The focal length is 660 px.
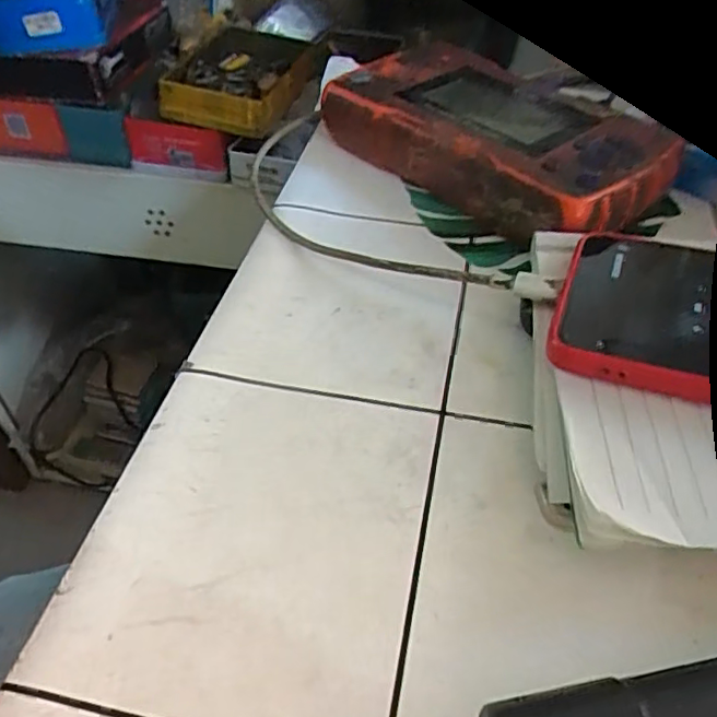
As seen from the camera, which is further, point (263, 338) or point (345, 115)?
point (345, 115)

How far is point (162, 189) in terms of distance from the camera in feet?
2.12

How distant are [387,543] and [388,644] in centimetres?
3.1

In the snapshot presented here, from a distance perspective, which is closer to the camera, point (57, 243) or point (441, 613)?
point (441, 613)

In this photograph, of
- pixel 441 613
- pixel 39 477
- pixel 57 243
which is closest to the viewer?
pixel 441 613

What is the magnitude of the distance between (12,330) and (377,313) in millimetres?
924

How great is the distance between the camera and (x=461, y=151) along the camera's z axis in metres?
0.32

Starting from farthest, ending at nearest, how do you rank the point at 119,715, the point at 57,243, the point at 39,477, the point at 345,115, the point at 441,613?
the point at 39,477 > the point at 57,243 > the point at 345,115 > the point at 441,613 > the point at 119,715

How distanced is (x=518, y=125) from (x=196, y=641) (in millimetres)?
275

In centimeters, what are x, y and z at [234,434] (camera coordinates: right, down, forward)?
(-4.5, 2.7, 24.0)

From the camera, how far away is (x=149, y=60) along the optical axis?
2.316 feet

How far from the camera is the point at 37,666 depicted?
0.18 m

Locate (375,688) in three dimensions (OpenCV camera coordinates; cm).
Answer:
(0.5, 8.9, 17.9)

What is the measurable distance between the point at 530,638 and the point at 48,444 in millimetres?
1032

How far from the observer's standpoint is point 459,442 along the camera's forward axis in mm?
240

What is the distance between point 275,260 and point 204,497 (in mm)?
128

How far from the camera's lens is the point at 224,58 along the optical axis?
706 mm

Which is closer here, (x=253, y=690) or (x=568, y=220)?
(x=253, y=690)

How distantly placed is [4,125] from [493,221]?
1.822 ft

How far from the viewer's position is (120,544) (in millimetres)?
207

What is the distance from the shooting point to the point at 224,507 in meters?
0.22

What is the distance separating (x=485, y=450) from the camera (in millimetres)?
236

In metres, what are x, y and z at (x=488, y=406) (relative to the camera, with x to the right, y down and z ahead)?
(0.048, 0.018, 0.249)
